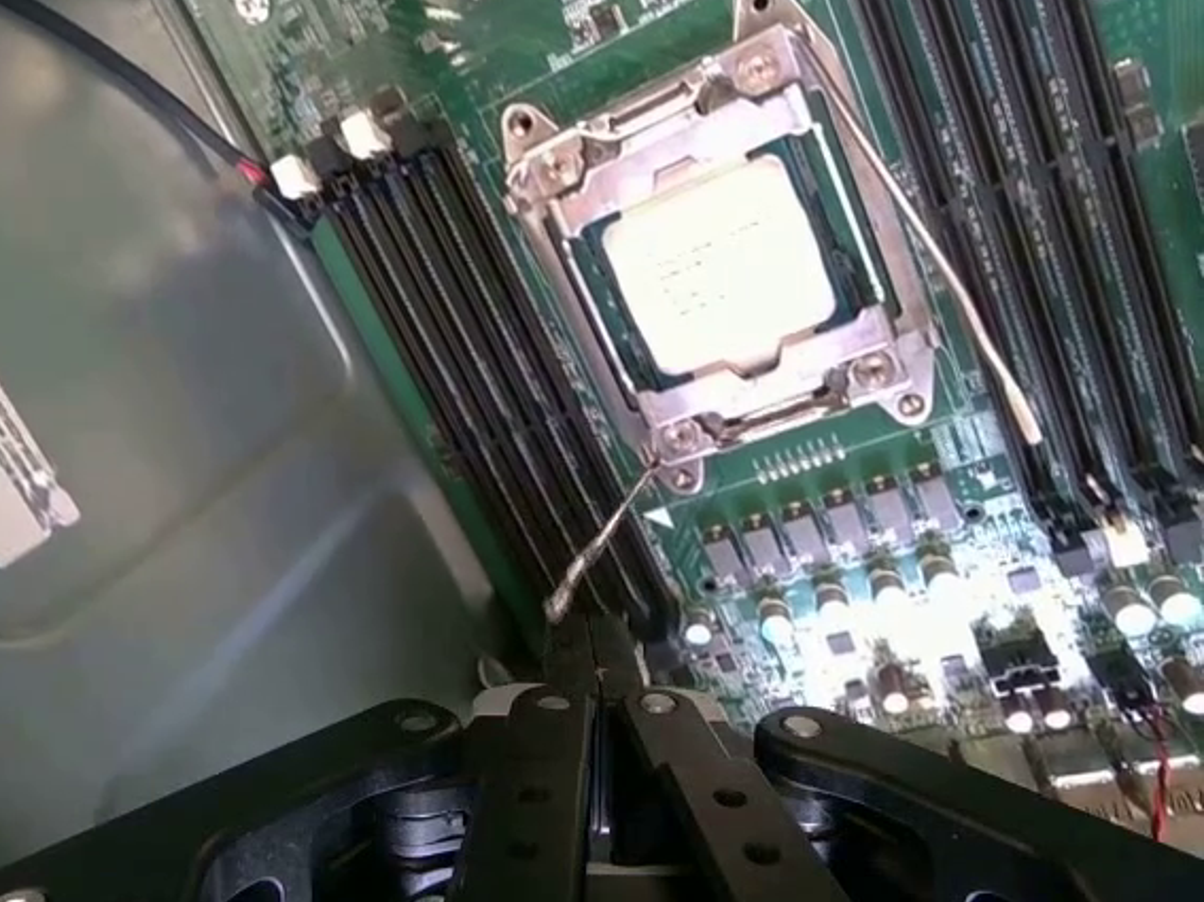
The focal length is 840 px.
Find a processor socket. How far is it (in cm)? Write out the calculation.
Position in the image: (720, 251)
Edge pixels: (572, 327), (878, 179)
Apparent size = √((878 - 572)² + (327 - 179)²) = 340 px
True size ≈ 7.6 cm
Distance = focal length × true size / apparent size = 840 × 7.6 / 340 = 18.8 cm
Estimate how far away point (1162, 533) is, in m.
0.17
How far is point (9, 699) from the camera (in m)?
0.11
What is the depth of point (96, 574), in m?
0.13
